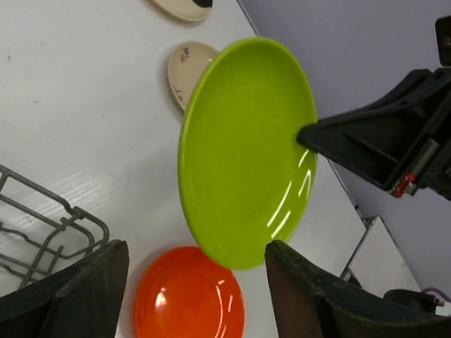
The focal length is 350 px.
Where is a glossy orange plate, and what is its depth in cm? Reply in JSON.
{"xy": [188, 314], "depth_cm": 39.8}
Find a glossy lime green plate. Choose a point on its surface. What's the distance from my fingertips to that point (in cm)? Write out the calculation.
Where the fingertips would meet: at (196, 244), depth ≈ 14.9 cm
Glossy lime green plate: at (246, 172), depth ≈ 24.3 cm
Forward = object depth - fingertip depth = 24.3 - 14.9 = 9.4 cm
Right of the fingertips ≈ 3.1 cm
Down from the fingertips ≈ -4.0 cm
Distance = √(forward² + right² + down²) = √(9.4² + 3.1² + (-4.0)²) = 10.7 cm
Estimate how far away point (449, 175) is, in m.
0.274
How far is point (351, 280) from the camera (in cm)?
63.4
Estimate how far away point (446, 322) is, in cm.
4.0
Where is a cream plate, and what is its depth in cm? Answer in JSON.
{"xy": [191, 57], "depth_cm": 51.4}
